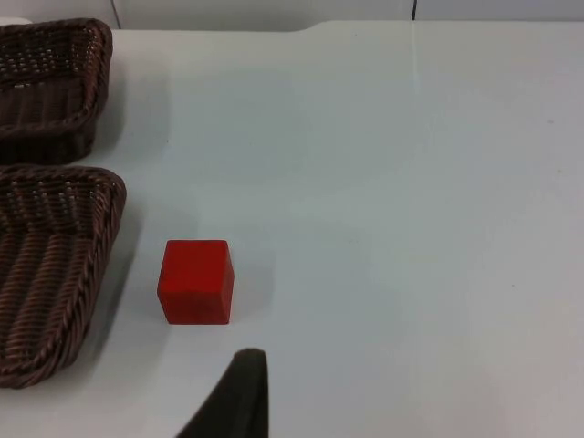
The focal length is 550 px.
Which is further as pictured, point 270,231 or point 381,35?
point 381,35

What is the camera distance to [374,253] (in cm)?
48.5

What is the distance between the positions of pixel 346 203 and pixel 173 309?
19.1 cm

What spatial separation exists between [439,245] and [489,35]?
347mm

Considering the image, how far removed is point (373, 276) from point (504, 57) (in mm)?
358

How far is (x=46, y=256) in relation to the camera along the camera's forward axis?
18.91 inches

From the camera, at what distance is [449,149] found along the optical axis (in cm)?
56.4

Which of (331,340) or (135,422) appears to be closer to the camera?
(135,422)

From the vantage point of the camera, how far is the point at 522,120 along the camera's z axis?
1.927 feet

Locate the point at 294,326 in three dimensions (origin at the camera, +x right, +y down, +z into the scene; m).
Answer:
(0.003, 0.073, 0.443)

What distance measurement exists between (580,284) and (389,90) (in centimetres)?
29.4

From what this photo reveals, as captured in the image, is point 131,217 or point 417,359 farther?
point 131,217

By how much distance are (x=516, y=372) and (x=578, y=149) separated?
0.872 ft

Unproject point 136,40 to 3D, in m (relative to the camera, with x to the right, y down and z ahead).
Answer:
(-0.197, -0.248, 0.716)

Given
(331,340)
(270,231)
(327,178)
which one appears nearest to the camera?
(331,340)

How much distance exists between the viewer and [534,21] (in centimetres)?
70.7

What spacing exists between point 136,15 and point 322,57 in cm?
26.9

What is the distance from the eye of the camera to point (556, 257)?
1.553ft

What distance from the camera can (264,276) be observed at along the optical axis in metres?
0.474

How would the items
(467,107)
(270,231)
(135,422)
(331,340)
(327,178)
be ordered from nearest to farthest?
(135,422) < (331,340) < (270,231) < (327,178) < (467,107)

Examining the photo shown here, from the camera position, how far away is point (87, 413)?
40.4 cm

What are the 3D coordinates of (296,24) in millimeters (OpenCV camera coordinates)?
(7, -280, 743)

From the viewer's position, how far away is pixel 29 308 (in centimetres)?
44.7
